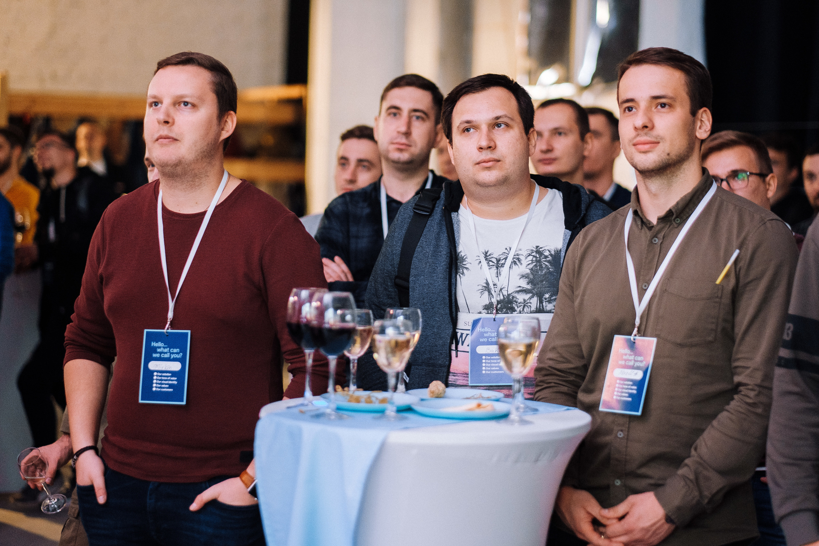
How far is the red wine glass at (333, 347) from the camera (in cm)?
346.9
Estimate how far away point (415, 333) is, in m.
3.702
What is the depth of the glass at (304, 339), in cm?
362.1
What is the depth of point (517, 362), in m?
3.419
